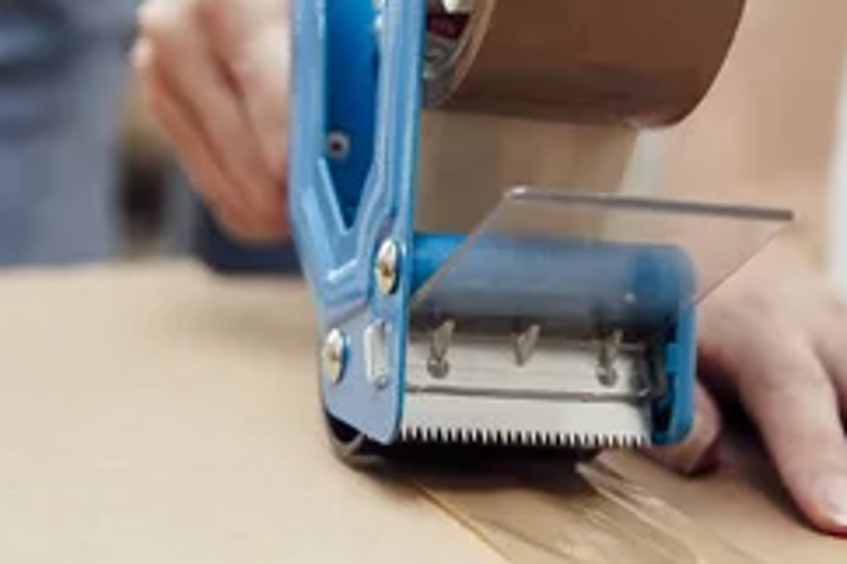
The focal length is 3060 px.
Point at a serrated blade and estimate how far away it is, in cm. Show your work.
Position in the image: (523, 425)
Endpoints: (404, 418), (649, 429)
Span in pixels = √((649 - 404)² + (429 - 418)²) = 245 px
Real span ≈ 5.0 cm
Depth = focal length × real span / span in pixels = 3060 × 5.0 / 245 = 62.4 cm
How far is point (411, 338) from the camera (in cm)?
62.4
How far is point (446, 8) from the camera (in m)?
0.622
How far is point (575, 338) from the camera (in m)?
0.637
